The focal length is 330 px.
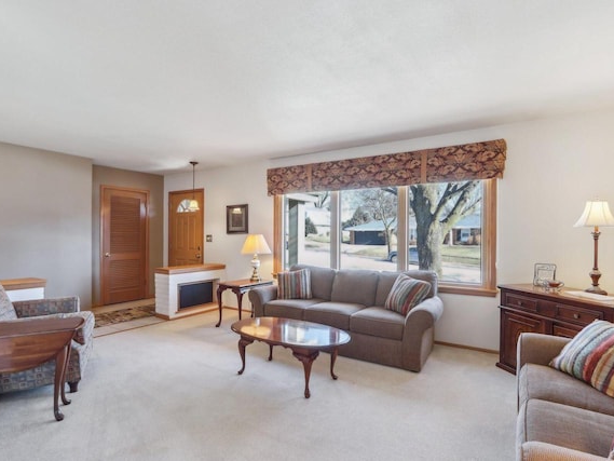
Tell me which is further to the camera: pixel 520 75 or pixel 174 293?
pixel 174 293

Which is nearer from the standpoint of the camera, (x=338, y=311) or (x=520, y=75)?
(x=520, y=75)

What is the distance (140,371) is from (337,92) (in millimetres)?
3087

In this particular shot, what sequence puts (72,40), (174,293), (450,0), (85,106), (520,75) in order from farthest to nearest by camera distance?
(174,293)
(85,106)
(520,75)
(72,40)
(450,0)

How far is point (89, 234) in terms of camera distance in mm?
5258

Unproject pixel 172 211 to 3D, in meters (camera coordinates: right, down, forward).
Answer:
(-2.76, -0.40, 6.65)

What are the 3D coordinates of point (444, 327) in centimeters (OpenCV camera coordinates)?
(163, 115, 389)

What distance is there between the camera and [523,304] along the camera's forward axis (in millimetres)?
3058

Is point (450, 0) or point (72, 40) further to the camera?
point (72, 40)

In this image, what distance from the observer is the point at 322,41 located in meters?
1.99

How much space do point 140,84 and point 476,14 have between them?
7.87ft

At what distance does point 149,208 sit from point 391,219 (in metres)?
4.80

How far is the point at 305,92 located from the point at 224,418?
2571 mm

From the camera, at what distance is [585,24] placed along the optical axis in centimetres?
184

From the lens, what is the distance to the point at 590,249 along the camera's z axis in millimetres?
3173

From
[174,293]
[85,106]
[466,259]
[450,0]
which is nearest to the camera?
[450,0]

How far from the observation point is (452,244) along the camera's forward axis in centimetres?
394

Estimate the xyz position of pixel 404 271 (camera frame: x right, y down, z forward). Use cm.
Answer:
(119, 50, 401)

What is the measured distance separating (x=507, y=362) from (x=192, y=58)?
12.3ft

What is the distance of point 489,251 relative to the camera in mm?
3673

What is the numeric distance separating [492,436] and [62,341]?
2.98 m

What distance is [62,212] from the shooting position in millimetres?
4925

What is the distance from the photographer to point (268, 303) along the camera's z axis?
4.15m
